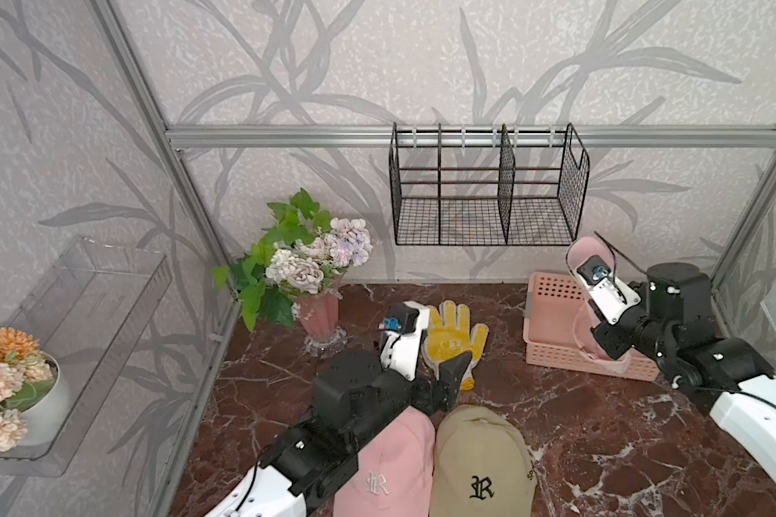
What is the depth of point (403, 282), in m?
1.262
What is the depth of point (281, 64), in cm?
87.8
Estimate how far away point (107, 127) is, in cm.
83.5
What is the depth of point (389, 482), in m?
0.834
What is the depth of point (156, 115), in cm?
91.0
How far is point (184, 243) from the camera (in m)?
1.063
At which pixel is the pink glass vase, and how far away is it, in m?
(325, 338), 1.071 m
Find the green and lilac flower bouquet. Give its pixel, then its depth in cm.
(303, 251), 86.6 cm
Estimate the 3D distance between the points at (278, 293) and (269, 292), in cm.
2.7
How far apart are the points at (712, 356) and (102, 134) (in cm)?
95.6
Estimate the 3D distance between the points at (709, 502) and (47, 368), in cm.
100.2
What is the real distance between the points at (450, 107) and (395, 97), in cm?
10.3
